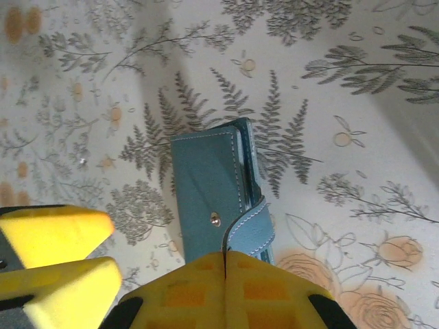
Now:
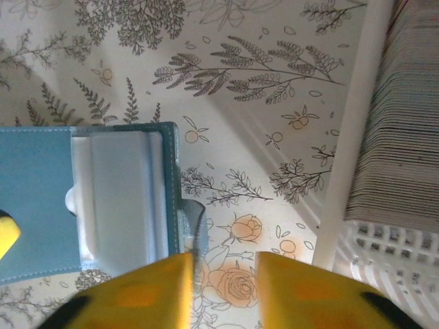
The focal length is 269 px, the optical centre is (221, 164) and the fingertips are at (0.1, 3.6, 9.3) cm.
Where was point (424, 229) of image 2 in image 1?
out of view
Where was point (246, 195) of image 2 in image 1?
[405, 213]
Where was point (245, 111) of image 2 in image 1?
[420, 116]
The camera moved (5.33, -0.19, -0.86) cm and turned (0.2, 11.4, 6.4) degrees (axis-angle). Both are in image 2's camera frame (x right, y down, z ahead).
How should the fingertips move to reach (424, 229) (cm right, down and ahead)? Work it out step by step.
Same point in image 1: out of view, so can't triangulate
Estimated depth ~ 8.8 cm
Right of the camera = (x - centre x) * depth / focal length = (424 - 221) * 8.8 / 269 = 6.6 cm
Down from the camera = (y - centre y) * depth / focal length = (229 - 164) * 8.8 / 269 = 2.1 cm
Offset = (right, down, depth) - fingertips = (6.6, 2.1, 8.8) - (0.1, 3.6, 9.3) = (6.5, -1.5, -0.5) cm
Between the fingers? no
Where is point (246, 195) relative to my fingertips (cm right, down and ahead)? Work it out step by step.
Same point in image 1: (405, 213)
Lens distortion: small
Corrected for the turn = (405, 213) rotated by (-0.2, -11.4, -6.4) degrees = (339, 193)
Disparity in x = 339 - 246 = 93 px
Pixels from centre = 339 - 221 = 118 px
Depth = (focal length * move right - pixels from centre * move ahead) / disparity = (269 * 5.33 - 118 * (-0.86)) / 93 = (1433.77 - (-101.48)) / 93 = 1535.25 / 93 = 16.5 cm
Right of the camera = (x - centre x) * depth / focal length = (246 - 221) * 16.5 / 269 = 1.5 cm
Down from the camera = (y - centre y) * depth / focal length = (195 - 164) * 16.5 / 269 = 1.9 cm
Offset = (right, down, depth) - fingertips = (1.5, 1.9, 16.5) - (0.1, 3.6, 9.3) = (1.4, -1.7, 7.2) cm
Between the fingers? no
